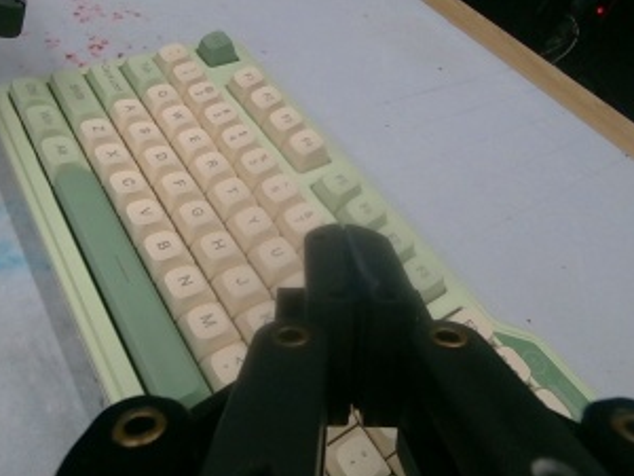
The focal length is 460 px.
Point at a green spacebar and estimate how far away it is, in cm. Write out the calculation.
Pixel: (165, 362)
Edges: (103, 300), (146, 277)
Apparent size = √((146 − 103)² + (300 − 277)²) = 49 px
True size ≈ 1.7 cm
Depth = focal length × true size / apparent size = 460 × 1.7 / 49 = 16.0 cm
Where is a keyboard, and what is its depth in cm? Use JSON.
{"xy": [182, 172], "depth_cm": 21.0}
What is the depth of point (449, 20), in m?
0.44
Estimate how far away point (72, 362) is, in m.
0.18
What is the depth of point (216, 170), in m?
0.21
